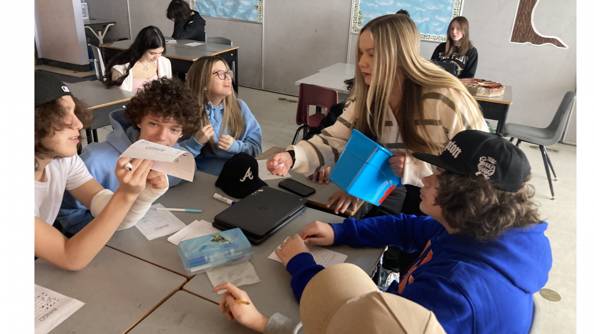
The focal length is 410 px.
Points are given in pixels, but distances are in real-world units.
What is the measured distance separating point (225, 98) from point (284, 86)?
4514mm

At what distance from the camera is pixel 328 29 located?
6.29m

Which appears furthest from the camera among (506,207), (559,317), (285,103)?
(285,103)

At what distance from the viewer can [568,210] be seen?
3602 mm

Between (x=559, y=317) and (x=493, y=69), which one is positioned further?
(x=493, y=69)

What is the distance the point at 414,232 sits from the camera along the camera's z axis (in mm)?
1504

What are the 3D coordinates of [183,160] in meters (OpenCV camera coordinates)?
(-0.35, -0.02, 1.25)

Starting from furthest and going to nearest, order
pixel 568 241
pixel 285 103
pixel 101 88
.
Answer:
pixel 285 103
pixel 101 88
pixel 568 241

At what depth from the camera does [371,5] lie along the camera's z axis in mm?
5857

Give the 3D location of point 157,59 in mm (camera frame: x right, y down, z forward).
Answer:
(-1396, -1076, 4109)

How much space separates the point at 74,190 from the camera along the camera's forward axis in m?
1.63

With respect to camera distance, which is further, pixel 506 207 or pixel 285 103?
pixel 285 103

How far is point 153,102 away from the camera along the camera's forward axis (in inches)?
75.9

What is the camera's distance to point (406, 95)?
183 centimetres

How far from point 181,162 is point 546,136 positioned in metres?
3.97

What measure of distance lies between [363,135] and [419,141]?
1.21 ft

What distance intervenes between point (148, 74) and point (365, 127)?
2.84 metres

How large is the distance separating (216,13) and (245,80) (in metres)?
1.23

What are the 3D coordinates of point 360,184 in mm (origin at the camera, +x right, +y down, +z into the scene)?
(261, 71, 1676)

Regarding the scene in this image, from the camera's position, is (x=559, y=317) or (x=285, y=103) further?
(x=285, y=103)

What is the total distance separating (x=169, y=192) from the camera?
1825 millimetres

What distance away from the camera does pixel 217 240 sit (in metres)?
1.38

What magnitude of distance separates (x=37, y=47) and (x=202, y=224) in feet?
26.5
